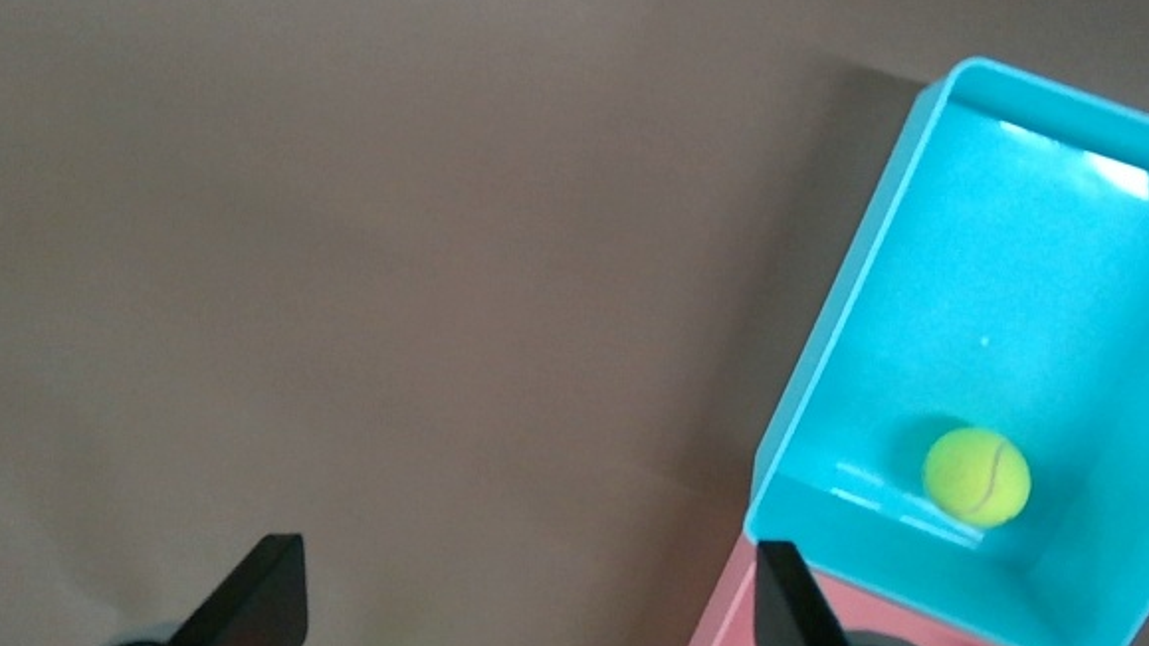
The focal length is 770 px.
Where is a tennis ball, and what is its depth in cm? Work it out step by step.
Location: (975, 474)
Endpoints: (976, 429), (976, 526)
Apparent span = 526 - 429 = 97 px
True span ~ 6.3 cm
Depth = focal length * true span / apparent span = 770 * 6.3 / 97 = 50.0 cm
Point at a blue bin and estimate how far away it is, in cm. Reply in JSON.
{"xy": [1025, 290], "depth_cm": 52.6}
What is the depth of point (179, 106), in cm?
59.7
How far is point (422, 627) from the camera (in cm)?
66.0
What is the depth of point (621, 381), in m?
0.585
